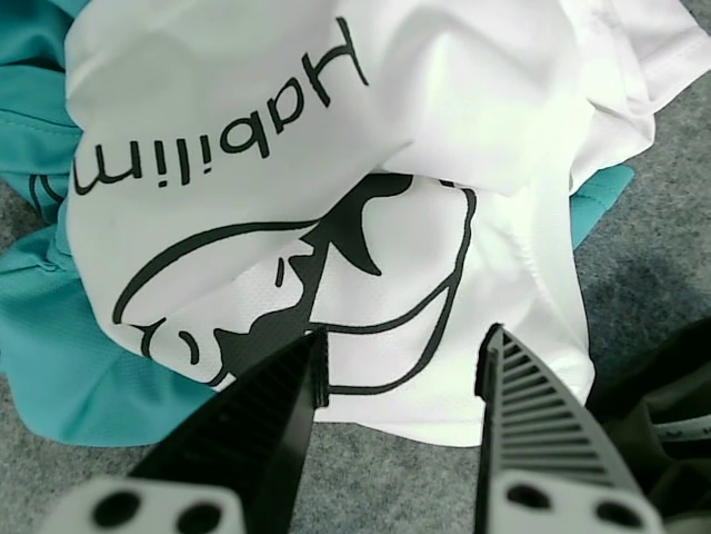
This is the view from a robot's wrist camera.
Operator: From the camera, how far is the teal shirt seen at <67, 356>?
Robot: 16.4 cm
Operator: distance from camera to the white shirt seen at <334, 146>?
Robot: 11.2 cm
Operator: So how far away from us is the spot at <246, 441> in this picture?
Robot: 9.2 cm
Operator: Depth to the spot at <397, 23>, please.
Robot: 11.6 cm
